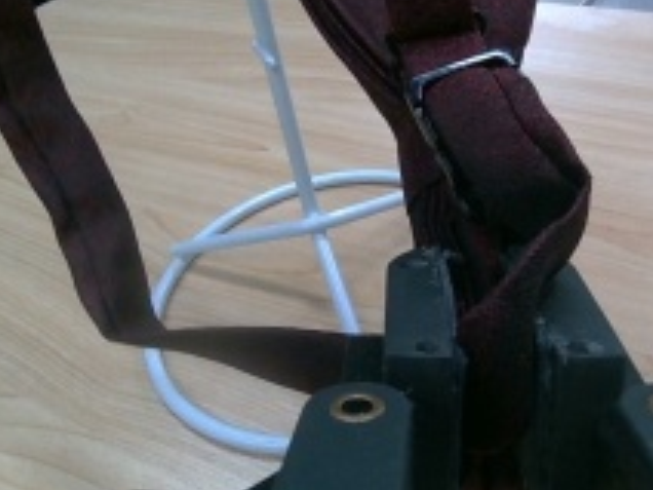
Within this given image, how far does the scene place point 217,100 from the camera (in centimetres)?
37.6

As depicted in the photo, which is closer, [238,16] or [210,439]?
[210,439]

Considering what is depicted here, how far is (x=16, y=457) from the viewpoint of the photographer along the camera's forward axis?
22.0 centimetres

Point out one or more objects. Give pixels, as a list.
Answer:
- folded tie [488, 134]

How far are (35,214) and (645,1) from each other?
200.4cm

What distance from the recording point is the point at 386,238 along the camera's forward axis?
0.854 ft

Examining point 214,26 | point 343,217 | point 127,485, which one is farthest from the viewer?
point 214,26

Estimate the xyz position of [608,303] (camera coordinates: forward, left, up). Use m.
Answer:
(0.211, -0.093, -0.019)

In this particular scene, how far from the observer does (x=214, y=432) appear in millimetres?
205

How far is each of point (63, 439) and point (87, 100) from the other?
24.5 cm

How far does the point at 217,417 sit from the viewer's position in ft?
0.70

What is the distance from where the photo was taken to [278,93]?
0.682 ft

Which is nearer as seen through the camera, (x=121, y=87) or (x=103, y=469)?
(x=103, y=469)

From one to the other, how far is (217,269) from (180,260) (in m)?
0.01

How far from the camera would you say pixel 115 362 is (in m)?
0.24

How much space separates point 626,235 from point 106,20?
409mm

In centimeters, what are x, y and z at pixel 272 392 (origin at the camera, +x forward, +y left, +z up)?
(21.5, 1.6, -4.7)

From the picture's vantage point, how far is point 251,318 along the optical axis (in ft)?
0.80
